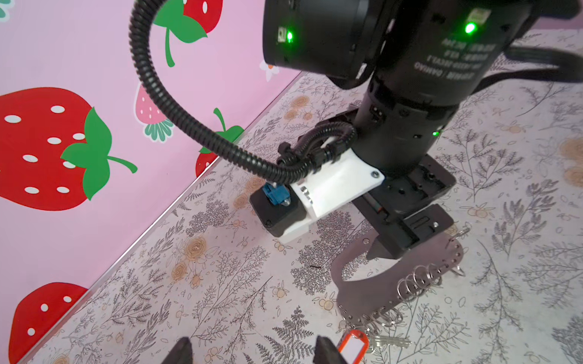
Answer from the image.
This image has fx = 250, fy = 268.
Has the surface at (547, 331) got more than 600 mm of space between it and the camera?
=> nope
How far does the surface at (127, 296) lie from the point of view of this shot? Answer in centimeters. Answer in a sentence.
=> The z-distance from the camera to the surface at (127, 296) is 35.6 cm.
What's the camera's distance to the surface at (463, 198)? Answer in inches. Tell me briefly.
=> The surface at (463, 198) sits 13.5 in from the camera.
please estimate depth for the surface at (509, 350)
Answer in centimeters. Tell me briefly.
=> The depth of the surface at (509, 350) is 24.1 cm.
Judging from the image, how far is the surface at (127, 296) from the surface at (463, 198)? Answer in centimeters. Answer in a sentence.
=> The surface at (127, 296) and the surface at (463, 198) are 49.5 cm apart.
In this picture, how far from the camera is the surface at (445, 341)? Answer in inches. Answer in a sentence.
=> Looking through the camera, the surface at (445, 341) is about 9.9 in away.
